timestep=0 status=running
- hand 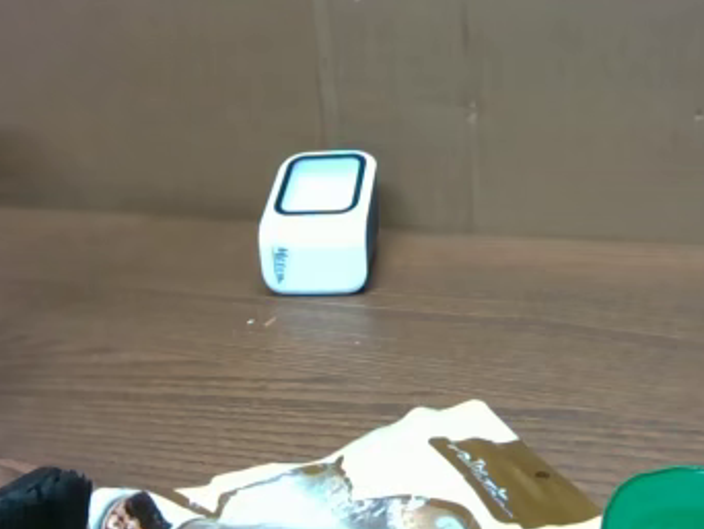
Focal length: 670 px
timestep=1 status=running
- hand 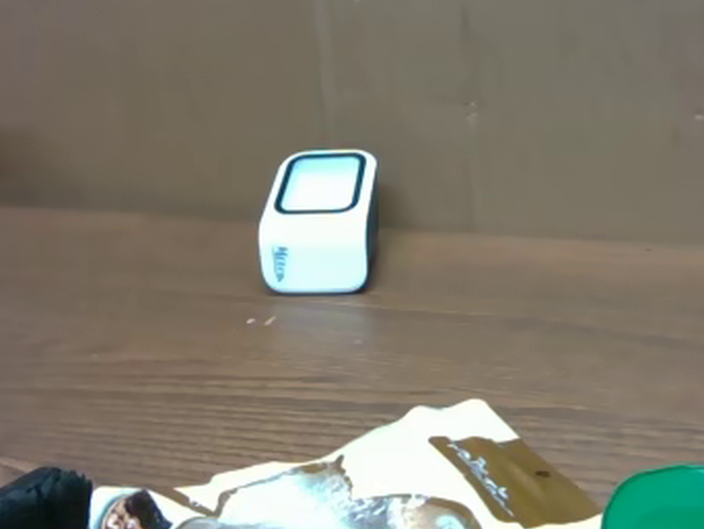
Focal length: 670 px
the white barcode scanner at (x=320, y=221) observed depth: 54.6 cm
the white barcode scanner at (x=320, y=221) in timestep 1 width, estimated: 9.5 cm
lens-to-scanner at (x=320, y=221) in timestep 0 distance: 54.7 cm
